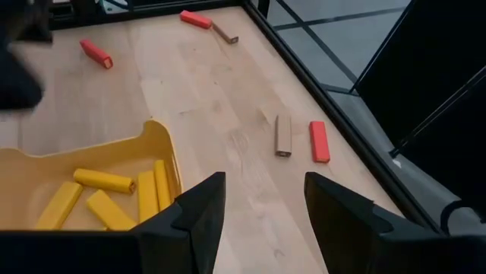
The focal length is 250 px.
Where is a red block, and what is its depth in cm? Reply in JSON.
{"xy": [321, 156], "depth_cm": 38.5}
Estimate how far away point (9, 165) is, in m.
0.28
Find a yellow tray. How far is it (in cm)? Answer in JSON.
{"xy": [33, 174], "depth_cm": 30.5}
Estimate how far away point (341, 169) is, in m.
0.39
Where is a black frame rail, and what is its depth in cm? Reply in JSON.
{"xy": [66, 19], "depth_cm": 51.4}
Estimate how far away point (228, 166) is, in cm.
37.4
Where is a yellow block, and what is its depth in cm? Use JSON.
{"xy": [58, 209], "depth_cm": 29.7}
